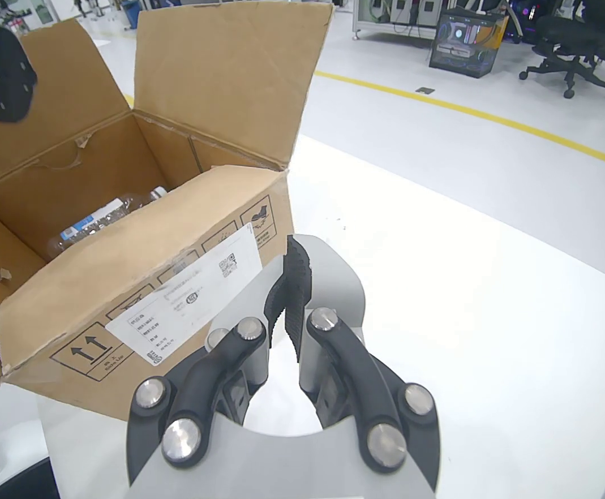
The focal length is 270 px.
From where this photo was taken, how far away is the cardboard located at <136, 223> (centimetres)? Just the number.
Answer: 21.9
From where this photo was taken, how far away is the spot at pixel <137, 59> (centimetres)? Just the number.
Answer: 34.2
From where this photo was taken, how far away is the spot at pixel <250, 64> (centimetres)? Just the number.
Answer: 22.7
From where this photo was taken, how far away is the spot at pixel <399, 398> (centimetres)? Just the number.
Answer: 7.1
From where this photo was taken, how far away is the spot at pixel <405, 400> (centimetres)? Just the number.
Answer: 6.9
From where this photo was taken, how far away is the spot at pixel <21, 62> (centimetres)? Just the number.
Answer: 15.0
